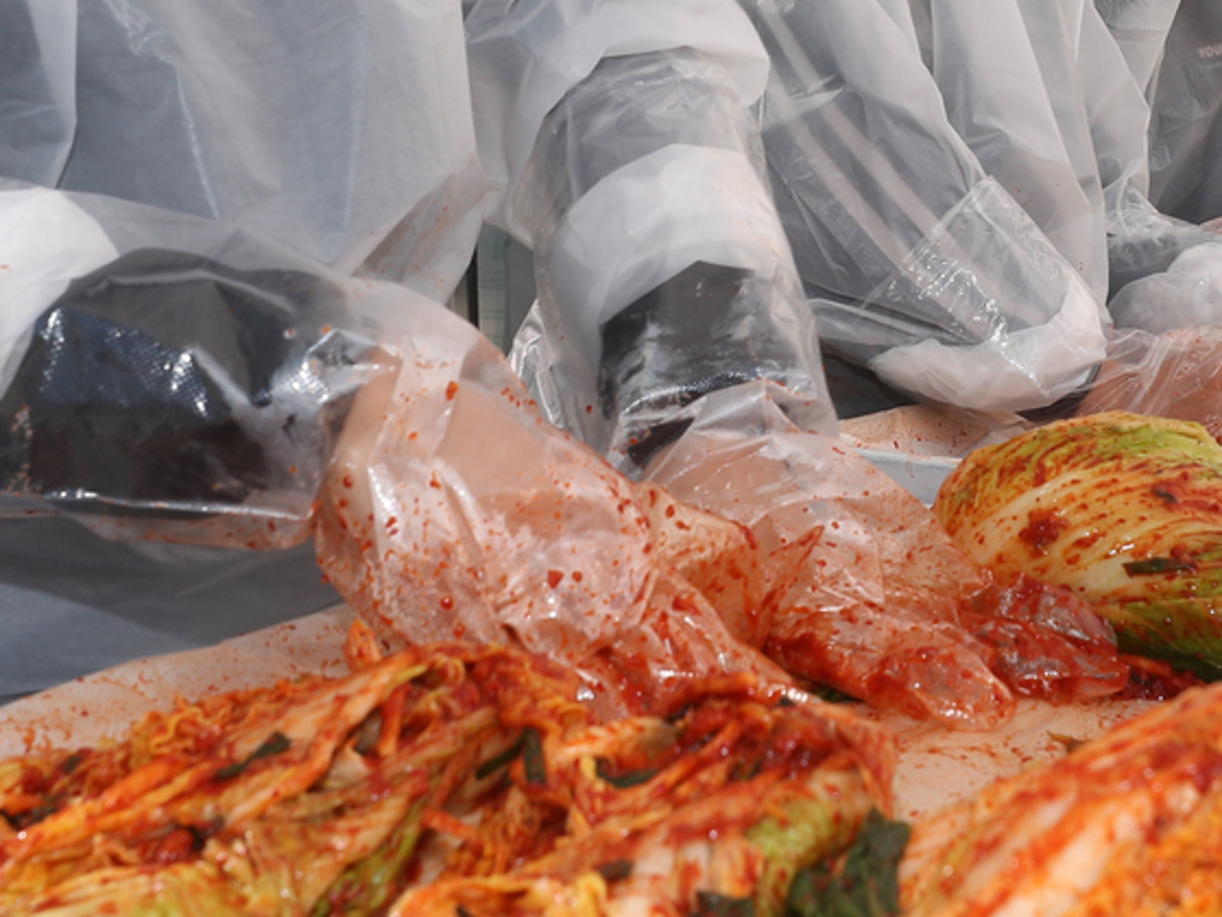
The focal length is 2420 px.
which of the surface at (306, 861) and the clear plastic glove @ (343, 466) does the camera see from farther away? The clear plastic glove @ (343, 466).
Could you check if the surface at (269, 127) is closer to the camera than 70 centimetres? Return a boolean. False
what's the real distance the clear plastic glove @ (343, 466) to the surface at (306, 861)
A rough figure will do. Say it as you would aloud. Eighteen centimetres.
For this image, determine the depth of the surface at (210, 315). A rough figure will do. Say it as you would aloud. Seventy-eight centimetres.
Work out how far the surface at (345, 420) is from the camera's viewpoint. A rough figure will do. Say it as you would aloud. Seventy-eight centimetres.
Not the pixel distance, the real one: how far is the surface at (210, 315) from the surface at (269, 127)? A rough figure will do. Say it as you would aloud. Twenty-five centimetres.
